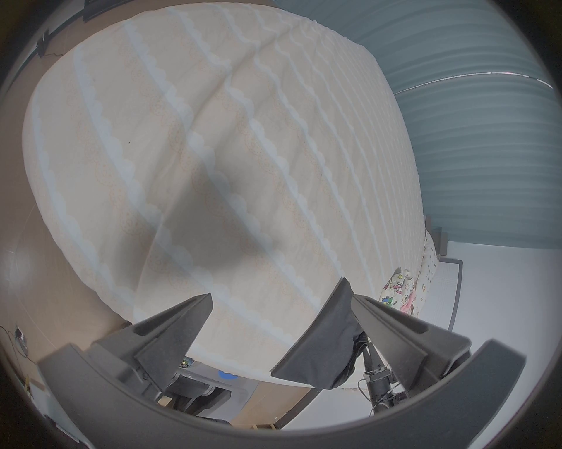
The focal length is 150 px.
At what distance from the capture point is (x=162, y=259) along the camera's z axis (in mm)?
116

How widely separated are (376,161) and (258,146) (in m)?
0.353

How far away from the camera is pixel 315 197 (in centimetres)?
22.2

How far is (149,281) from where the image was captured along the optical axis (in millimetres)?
109

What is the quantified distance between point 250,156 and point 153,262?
145 mm

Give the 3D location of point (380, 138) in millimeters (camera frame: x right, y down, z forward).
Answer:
(323, -276, 389)

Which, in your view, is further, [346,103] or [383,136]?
[383,136]

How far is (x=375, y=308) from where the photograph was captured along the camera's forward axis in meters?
0.065

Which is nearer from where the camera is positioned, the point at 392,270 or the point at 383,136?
the point at 383,136

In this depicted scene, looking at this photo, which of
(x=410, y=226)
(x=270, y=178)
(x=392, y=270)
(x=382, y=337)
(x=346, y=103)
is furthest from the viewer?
(x=410, y=226)

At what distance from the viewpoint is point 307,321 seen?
22.8 cm

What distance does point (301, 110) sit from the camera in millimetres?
200

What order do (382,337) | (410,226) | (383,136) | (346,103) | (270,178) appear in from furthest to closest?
(410,226) → (383,136) → (346,103) → (270,178) → (382,337)

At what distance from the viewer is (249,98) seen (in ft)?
0.498

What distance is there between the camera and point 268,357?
0.188 m

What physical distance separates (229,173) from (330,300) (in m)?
0.263

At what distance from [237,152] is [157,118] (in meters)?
0.089

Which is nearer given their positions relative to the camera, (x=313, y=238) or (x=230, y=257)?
(x=230, y=257)

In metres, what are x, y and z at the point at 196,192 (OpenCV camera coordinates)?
(-0.079, -0.030, 0.131)

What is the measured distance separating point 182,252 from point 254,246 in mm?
76

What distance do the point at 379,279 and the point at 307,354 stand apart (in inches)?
12.85

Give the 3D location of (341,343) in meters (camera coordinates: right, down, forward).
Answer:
(0.145, 0.280, 0.283)

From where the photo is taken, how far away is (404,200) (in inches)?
21.55
